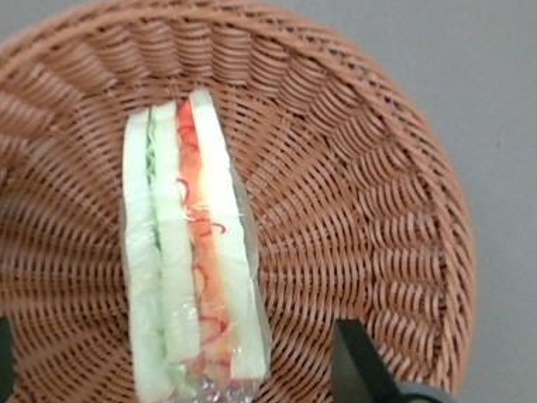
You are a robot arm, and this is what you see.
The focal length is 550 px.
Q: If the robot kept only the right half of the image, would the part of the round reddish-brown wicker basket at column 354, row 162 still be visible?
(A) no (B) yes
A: (B) yes
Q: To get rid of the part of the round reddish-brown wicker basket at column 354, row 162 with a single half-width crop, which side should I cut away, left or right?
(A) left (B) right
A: (B) right
